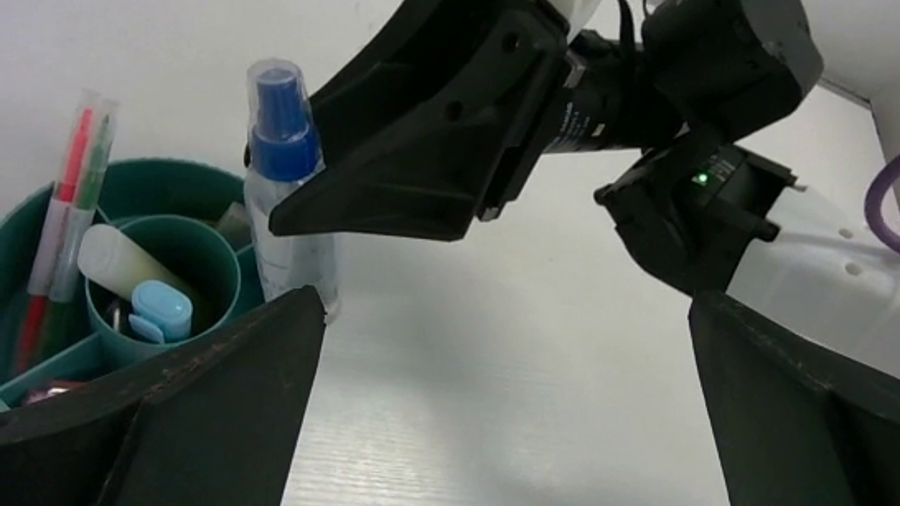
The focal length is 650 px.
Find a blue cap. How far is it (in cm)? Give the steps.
Position in the image: (284, 140)
Endpoints: (284, 61), (284, 180)
Apparent span = 180 - 61 = 119 px
Real span: about 4.3 cm
Depth = focal length * real span / apparent span = 650 * 4.3 / 119 = 23.5 cm
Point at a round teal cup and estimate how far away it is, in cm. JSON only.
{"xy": [195, 254], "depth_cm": 31.7}
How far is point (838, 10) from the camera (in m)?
0.900
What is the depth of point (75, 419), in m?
0.076
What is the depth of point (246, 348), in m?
0.111
